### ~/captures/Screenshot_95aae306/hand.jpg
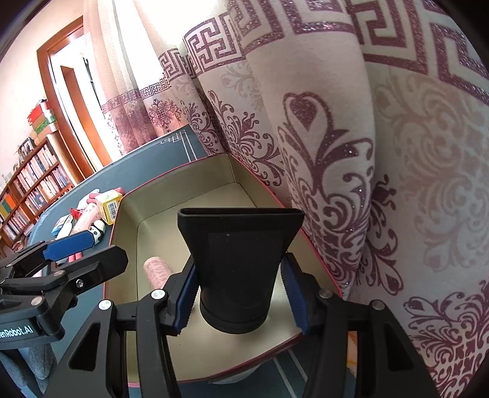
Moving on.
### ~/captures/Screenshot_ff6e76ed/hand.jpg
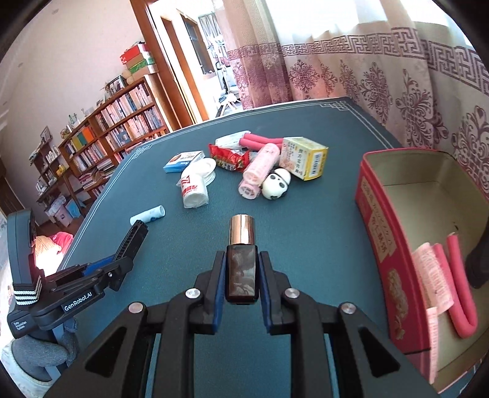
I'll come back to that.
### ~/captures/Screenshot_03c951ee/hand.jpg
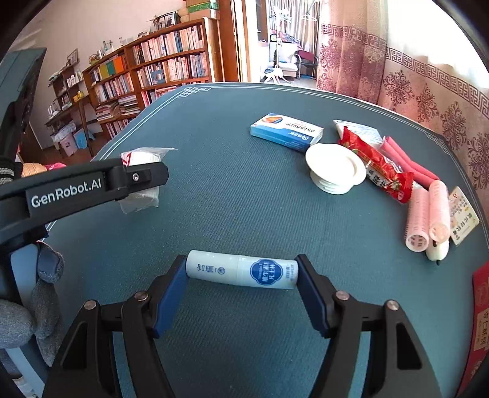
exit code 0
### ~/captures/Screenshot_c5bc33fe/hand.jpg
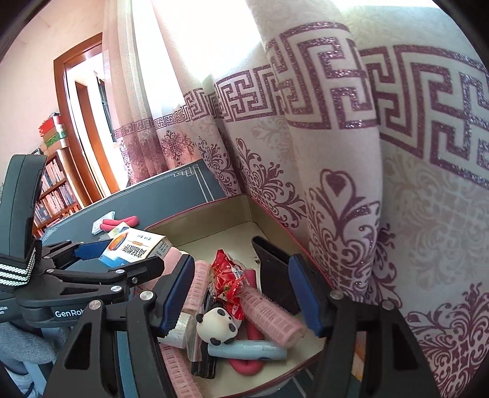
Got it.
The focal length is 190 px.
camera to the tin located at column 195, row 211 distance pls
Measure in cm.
Maybe 28.4 cm.
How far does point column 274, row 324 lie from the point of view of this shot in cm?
I'd say 11.9 cm.
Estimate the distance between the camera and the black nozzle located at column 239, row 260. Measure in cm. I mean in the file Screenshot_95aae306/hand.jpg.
Around 9.4 cm.
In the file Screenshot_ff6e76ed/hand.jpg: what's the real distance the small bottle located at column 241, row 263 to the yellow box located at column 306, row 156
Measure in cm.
Somewhere around 17.2 cm.
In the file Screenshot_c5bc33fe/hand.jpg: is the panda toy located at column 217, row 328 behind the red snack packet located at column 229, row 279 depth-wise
No.
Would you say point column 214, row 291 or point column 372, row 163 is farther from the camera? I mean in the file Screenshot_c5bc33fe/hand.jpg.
The farther one is point column 214, row 291.
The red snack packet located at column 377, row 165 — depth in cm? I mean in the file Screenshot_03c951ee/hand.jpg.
17.1 cm, roughly.
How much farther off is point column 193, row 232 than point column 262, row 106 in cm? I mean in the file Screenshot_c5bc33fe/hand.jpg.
13.3 cm farther.
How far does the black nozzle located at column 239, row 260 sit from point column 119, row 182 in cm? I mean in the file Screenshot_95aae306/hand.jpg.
Around 45.6 cm.
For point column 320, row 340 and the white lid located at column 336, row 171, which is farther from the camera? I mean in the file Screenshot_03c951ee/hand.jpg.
Farther: the white lid located at column 336, row 171
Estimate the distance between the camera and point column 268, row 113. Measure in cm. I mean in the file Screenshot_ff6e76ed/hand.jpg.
Roughly 49.0 cm.
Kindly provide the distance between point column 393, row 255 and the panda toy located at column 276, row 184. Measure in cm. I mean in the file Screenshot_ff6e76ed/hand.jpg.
Straight line: 16.3 cm.
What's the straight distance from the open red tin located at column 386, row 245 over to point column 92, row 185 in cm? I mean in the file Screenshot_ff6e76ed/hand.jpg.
About 265.5 cm.
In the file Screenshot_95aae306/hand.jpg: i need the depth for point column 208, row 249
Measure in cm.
9.1 cm from the camera.
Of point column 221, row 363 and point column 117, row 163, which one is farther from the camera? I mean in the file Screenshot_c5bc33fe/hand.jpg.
Point column 117, row 163 is more distant.
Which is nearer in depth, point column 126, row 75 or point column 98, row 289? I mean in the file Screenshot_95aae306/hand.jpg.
Point column 98, row 289 is closer to the camera.
